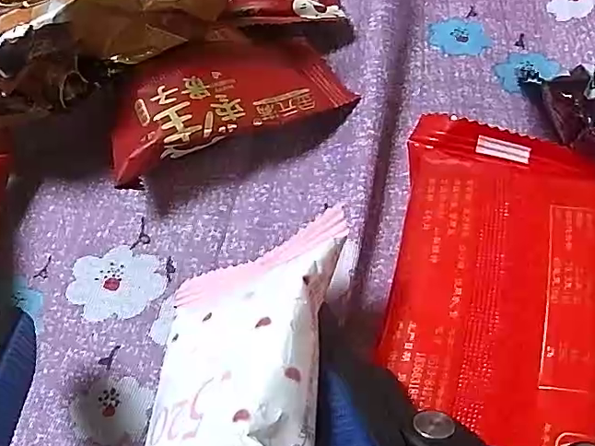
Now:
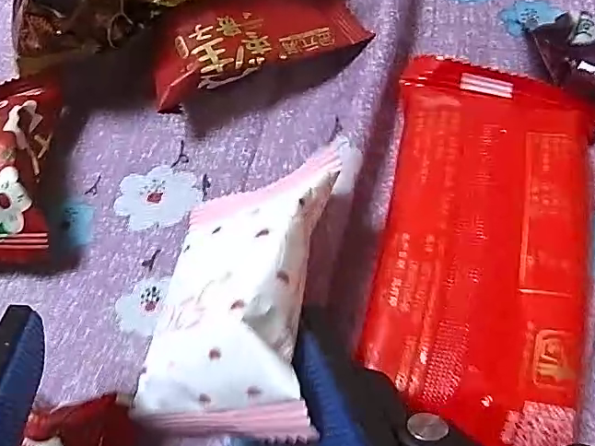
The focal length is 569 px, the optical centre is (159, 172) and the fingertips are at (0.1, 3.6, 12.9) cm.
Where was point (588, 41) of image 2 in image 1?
out of view
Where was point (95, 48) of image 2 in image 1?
[46, 110]
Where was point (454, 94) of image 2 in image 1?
[468, 159]
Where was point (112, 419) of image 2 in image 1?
out of view
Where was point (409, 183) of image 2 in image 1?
[417, 263]
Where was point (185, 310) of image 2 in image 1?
[179, 417]
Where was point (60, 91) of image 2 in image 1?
[8, 157]
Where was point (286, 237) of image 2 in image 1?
[292, 324]
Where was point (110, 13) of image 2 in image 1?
[63, 71]
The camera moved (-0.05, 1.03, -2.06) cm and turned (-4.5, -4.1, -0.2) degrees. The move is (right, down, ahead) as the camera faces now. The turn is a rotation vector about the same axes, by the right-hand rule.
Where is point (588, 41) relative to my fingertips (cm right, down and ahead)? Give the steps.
In image 1: out of view, so can't triangulate
Depth ≈ 12.2 cm
Right of the camera ≈ 11.9 cm
Down from the camera ≈ -3.7 cm
From the fingertips = (right, down, depth) − fingertips = (11.9, -3.7, 12.2) − (0.1, 3.6, 12.9) = (11.8, -7.3, -0.7) cm
Between the fingers? no
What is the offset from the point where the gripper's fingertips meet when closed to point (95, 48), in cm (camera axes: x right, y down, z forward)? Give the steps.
In image 1: (46, 110)
Lens distortion: too large to triangulate
Depth ≈ 18.4 cm
Right of the camera = (x − centre x) × depth / focal length = (95 − 159) × 18.4 / 569 = -2.1 cm
Down from the camera = (y − centre y) × depth / focal length = (48 − 172) × 18.4 / 569 = -4.0 cm
From the fingertips = (right, down, depth) − fingertips = (-2.1, -4.0, 18.4) − (0.1, 3.6, 12.9) = (-2.2, -7.6, 5.5) cm
Between the fingers? no
